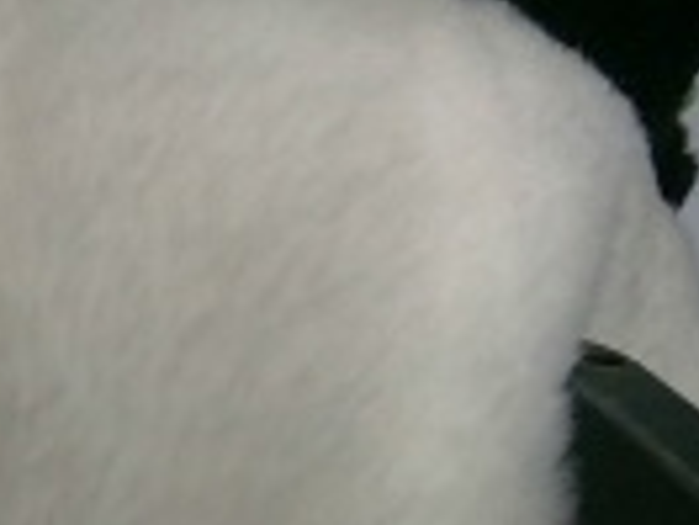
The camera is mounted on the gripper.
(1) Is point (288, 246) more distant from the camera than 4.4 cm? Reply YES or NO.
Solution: YES
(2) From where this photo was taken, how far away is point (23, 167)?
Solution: 10.2 cm
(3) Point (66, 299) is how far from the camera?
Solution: 8.1 cm
